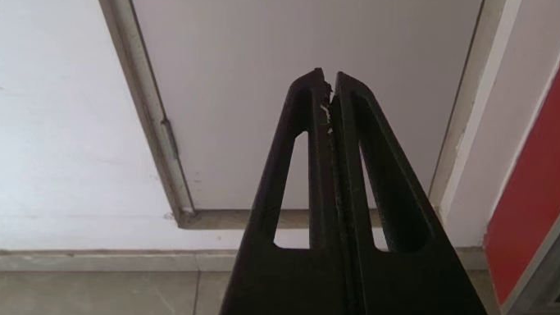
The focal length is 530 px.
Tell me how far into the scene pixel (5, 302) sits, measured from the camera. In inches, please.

Its depth is about 50.8 in.

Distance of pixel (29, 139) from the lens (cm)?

Looks like 95.7 cm.

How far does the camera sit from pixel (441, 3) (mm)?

It's about 755 mm away.

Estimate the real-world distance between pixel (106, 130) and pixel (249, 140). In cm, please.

Straight line: 25.7 cm.

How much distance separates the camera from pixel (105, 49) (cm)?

That's 79.0 cm.

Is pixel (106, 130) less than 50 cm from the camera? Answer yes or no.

No.

